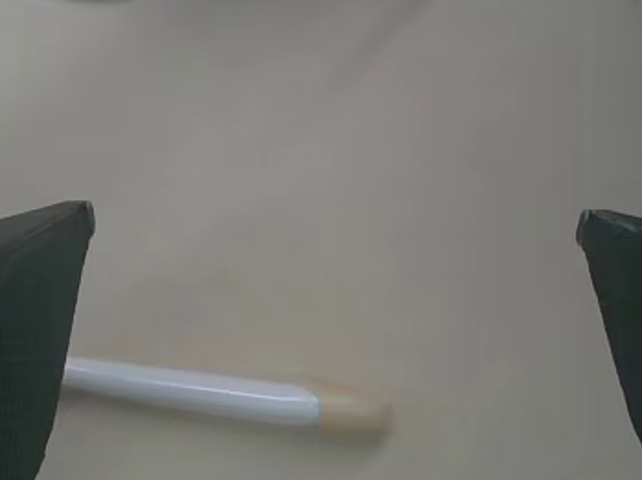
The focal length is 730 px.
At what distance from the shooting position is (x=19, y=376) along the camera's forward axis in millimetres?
75

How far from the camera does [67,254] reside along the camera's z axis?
0.091 metres

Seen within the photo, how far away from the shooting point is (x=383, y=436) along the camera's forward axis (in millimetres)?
208

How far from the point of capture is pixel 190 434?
0.681 ft

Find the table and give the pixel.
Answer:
(473, 105)
